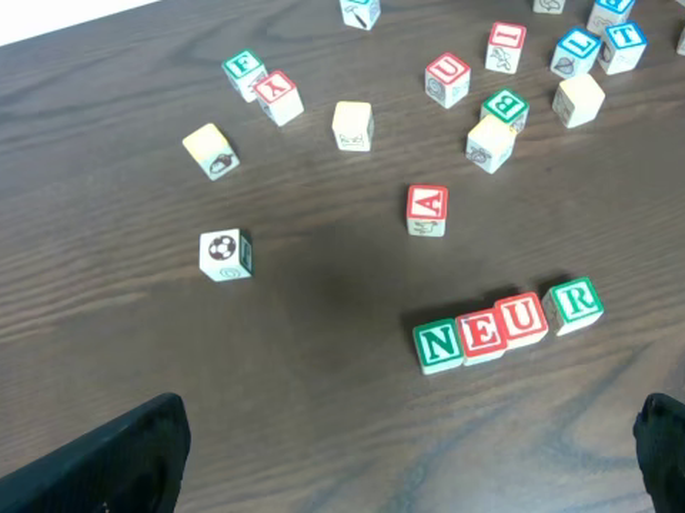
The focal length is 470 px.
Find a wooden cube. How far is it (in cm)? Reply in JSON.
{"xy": [447, 71], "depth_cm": 41.1}
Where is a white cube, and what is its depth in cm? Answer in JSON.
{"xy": [580, 44], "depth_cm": 41.6}
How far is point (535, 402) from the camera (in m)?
0.326
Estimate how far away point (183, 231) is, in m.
0.391
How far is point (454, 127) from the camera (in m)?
0.422
